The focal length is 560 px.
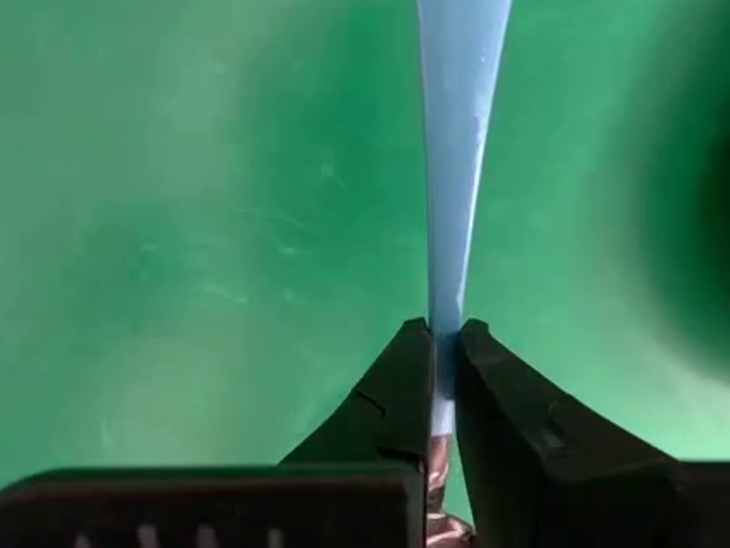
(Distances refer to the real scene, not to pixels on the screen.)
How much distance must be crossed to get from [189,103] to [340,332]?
66mm

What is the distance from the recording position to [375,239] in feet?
0.462

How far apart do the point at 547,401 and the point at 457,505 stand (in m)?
0.092

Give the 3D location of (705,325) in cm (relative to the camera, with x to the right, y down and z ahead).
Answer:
(10.2, 1.5, 16.0)

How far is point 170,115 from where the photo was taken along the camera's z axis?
0.425ft

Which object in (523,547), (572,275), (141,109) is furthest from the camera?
(572,275)

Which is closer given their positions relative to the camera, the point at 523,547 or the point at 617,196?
the point at 523,547

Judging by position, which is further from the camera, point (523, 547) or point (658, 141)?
point (658, 141)

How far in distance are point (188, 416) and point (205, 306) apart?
3.0 centimetres

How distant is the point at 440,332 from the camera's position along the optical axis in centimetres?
9.9

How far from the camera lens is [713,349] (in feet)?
0.533

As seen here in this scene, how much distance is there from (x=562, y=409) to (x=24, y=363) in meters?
0.126

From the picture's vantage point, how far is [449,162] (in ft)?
0.332

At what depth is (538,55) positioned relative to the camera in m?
0.136

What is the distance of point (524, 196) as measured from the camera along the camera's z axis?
0.469 feet

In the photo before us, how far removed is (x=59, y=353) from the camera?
0.138 m

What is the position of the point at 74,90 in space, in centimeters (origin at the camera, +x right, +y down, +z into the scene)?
(-6.4, -4.1, 12.5)

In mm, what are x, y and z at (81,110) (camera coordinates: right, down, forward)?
(-63, -36, 126)

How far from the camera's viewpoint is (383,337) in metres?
0.148

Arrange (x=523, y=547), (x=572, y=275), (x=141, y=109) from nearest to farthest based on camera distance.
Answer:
(x=523, y=547) → (x=141, y=109) → (x=572, y=275)

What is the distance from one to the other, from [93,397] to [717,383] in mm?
178

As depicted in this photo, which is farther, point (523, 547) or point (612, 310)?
point (612, 310)
